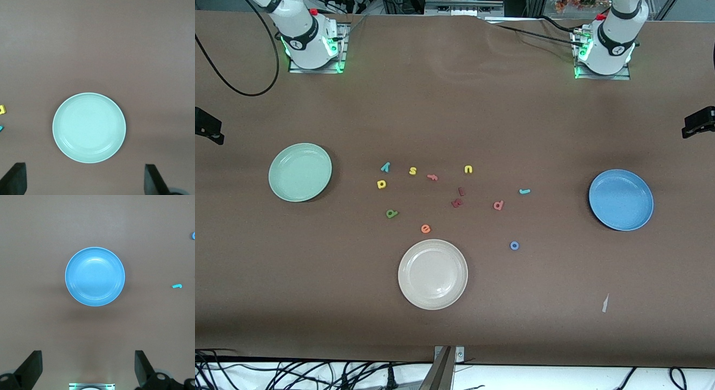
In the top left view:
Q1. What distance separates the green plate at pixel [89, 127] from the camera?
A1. Roughly 0.565 metres from the viewpoint.

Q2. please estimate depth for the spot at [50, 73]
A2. Estimated at 0.547 metres.

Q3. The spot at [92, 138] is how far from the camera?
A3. I'd estimate 0.570 metres.

